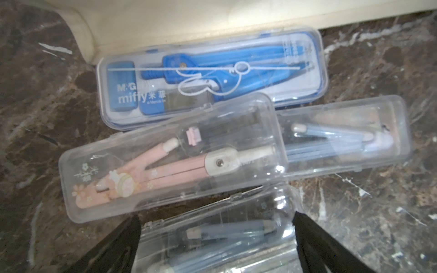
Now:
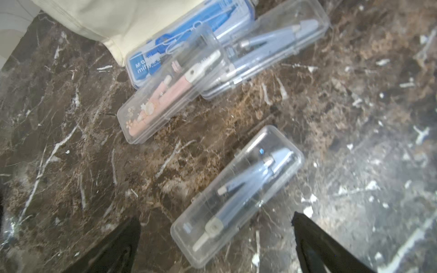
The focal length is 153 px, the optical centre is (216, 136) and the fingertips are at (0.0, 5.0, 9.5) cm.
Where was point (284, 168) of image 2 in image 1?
out of view
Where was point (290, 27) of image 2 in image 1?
[361, 134]
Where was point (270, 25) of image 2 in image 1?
[340, 118]
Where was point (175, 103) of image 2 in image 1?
[175, 195]
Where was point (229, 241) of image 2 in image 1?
out of view
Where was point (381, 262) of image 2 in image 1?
out of view
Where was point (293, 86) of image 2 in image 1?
[336, 206]
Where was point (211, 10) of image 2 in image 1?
[269, 54]
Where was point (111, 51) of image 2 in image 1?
[74, 32]
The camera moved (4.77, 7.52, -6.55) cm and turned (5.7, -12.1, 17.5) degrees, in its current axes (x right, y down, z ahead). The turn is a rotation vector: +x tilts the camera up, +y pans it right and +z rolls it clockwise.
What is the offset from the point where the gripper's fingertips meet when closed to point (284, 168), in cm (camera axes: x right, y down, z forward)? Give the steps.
Same point in image 1: out of view, so can't triangulate
Depth ≈ 13.5 cm
Right of the camera ≈ 6.0 cm
Down from the camera ≈ 2.6 cm
From the fingertips = (right, down, depth) - fingertips = (6.0, 2.6, 13.5) - (0.0, 5.0, 9.5) = (6.0, -2.4, 4.0) cm
Between the fingers? no
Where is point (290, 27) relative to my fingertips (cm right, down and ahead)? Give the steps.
Same point in image 1: (361, 134)
Lens distortion: small
Corrected for the turn = (361, 134) rotated by (-5.7, 12.1, -17.5) degrees = (428, 90)
Disparity in x = 428 - 290 = 138 px
Pixels from centre = 428 - 216 = 212 px
Depth = (focal length * move right - pixels from centre * move ahead) / disparity = (153 * 4.77 - 212 * (-6.55)) / 138 = (729.81 - (-1388.6)) / 138 = 2118.41 / 138 = 15.4 cm
Right of the camera ≈ 7.4 cm
Down from the camera ≈ -10.3 cm
From the fingertips = (right, down, depth) - fingertips = (7.4, -10.3, 15.4) - (0.0, 5.0, 9.5) = (7.4, -15.3, 5.9) cm
Between the fingers? no
